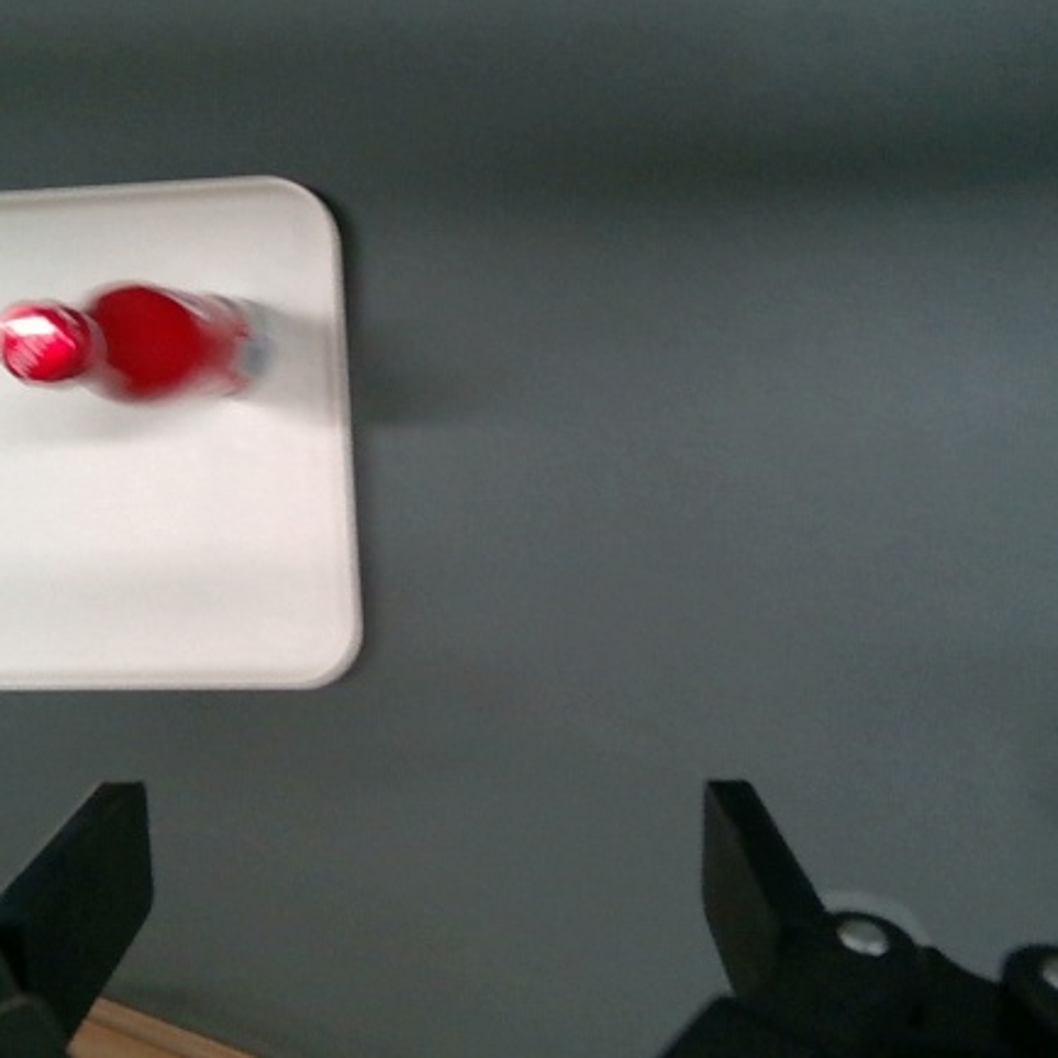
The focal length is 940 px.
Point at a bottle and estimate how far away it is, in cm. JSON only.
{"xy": [147, 342], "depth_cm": 35.9}
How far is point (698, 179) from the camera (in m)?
0.46
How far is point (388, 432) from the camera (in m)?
0.49
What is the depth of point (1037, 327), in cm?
46.2
